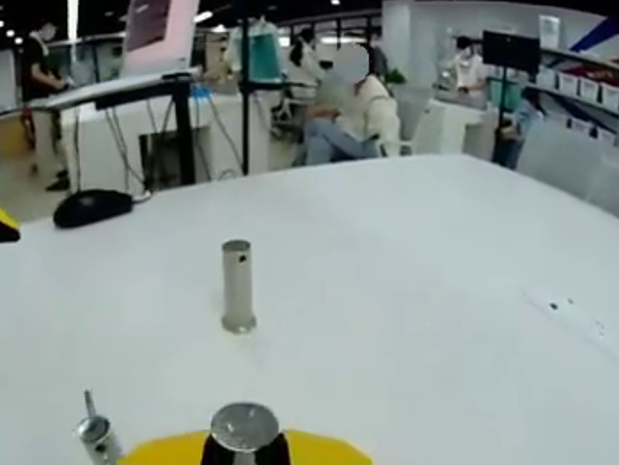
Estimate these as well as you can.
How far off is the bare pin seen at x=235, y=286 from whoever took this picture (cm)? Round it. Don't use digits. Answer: twenty-four centimetres
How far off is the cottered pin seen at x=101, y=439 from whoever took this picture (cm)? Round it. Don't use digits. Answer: ten centimetres
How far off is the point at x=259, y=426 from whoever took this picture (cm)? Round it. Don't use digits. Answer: ten centimetres
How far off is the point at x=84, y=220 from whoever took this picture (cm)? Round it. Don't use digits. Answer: forty-one centimetres
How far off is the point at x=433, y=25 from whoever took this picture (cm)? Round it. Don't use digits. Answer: five hundred twelve centimetres
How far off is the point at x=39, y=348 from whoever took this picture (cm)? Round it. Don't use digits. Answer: twenty-one centimetres
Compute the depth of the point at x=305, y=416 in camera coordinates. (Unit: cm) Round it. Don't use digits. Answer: nineteen centimetres
